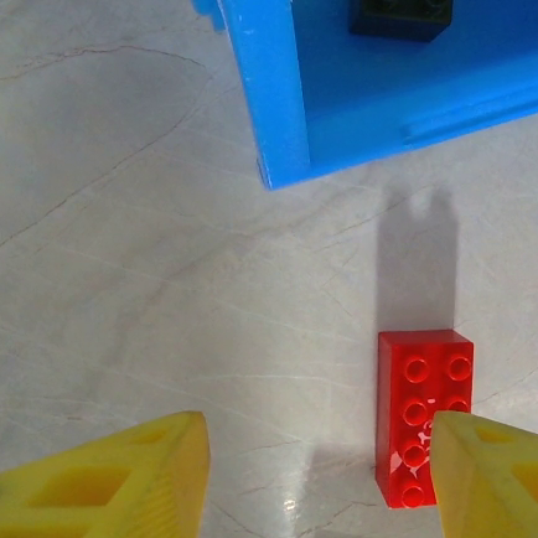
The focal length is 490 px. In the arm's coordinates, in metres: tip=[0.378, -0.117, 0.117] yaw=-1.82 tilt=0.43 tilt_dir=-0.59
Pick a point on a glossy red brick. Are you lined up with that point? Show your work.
Glossy red brick: at (425, 367)
Spot straight below the gripper: (280, 333)
Error right in the picture ≈ 0.050 m
Error up in the picture ≈ -0.009 m
Picture right, in the arm's axes = (cos(yaw), sin(yaw)) = (cos(-1.82), sin(-1.82)) = (-0.247, -0.969)
Picture up, in the arm's axes = (-sin(yaw), cos(yaw)) = (0.969, -0.247)
Move = error right × picture right + error up × picture up = 0.050 × (-0.247, -0.969) + (-0.009) × (0.969, -0.247) = (-0.021, -0.046) m
Goal = tip + move = (0.378, -0.117) + (-0.021, -0.046) = (0.357, -0.163) m
Length of the move = √((-0.021)² + (-0.046)²) = 0.051 m
Lined up (within 0.02 m)? 0.051 ≥ 0.02, so no
